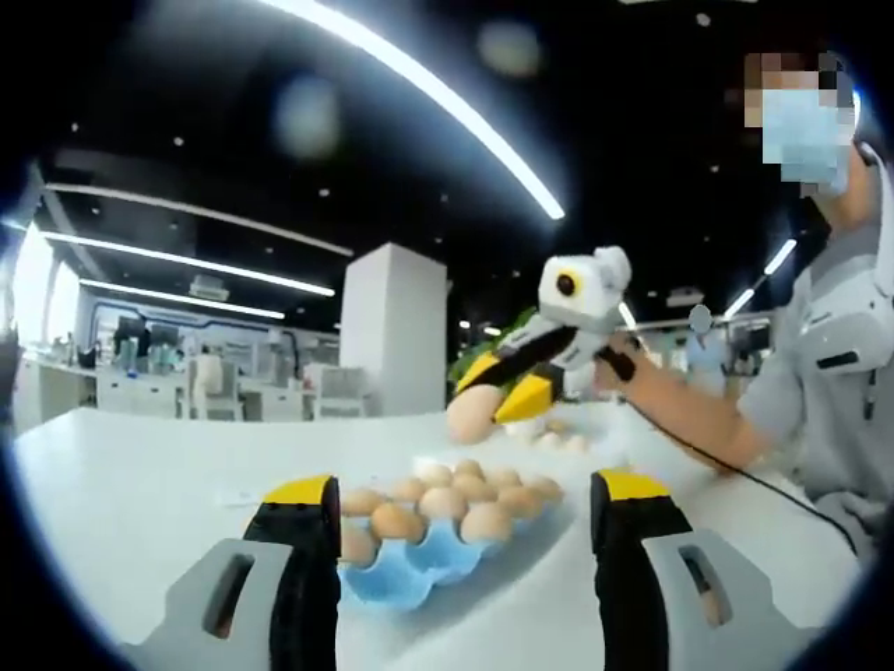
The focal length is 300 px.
<question>depth of the brown egg @ x=470, y=411
(Unit: cm) Digits only.</question>
<answer>21.8</answer>
<question>Estimate the physical length of the brown egg @ x=470, y=411 from the picture. (Unit: cm) Digits only.</question>
<answer>4.8</answer>
<question>What would you say the width of the brown egg @ x=470, y=411 is, in cm? Digits only.</question>
<answer>3.4</answer>
<question>Range to the egg tray @ x=405, y=572, in cm? Digits only.</question>
<answer>14.6</answer>
